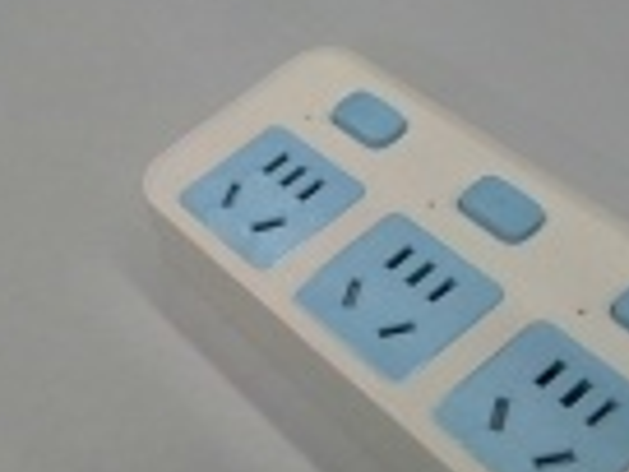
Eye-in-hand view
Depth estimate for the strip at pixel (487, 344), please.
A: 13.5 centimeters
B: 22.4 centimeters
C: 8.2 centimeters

B

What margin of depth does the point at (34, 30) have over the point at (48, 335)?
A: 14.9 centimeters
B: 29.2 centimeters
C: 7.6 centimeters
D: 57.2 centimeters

C

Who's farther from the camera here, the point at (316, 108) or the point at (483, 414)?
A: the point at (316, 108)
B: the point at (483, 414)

A

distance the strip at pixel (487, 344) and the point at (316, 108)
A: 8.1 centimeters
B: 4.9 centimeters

A

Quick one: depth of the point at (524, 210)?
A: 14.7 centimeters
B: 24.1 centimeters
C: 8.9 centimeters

B

